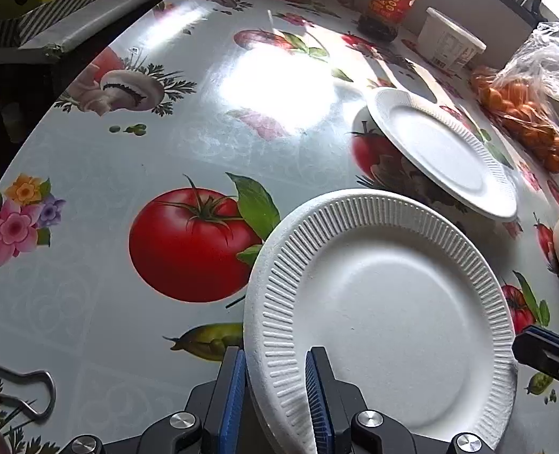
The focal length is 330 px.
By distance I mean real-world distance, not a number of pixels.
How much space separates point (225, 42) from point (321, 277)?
259 mm

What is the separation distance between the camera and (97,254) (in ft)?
0.468

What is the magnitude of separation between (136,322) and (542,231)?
0.410 meters

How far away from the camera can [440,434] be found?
13.0 centimetres

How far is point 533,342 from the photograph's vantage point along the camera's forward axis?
141 millimetres

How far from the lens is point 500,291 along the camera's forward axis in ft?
0.584

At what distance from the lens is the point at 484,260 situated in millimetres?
187

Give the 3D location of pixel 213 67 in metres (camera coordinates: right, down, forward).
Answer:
(-0.055, -0.138, 0.255)

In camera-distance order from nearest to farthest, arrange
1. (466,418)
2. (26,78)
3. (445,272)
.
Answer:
(466,418)
(445,272)
(26,78)

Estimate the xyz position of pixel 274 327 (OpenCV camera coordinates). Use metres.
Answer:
(-0.002, 0.040, 0.128)

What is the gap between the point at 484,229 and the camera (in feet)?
0.804

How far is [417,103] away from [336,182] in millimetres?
182

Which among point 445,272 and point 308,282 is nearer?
point 308,282

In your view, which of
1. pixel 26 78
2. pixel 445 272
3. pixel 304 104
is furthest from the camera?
pixel 26 78

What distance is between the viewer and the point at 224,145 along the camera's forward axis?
205 millimetres

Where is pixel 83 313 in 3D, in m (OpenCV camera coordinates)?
(-0.089, 0.036, 0.126)

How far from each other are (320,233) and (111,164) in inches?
4.95

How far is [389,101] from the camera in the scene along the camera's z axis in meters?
0.287

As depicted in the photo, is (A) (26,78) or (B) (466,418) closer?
(B) (466,418)

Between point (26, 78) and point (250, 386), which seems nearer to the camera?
point (250, 386)

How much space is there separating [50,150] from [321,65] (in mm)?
262

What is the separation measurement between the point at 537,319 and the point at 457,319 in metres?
0.126

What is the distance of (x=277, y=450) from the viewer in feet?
0.350
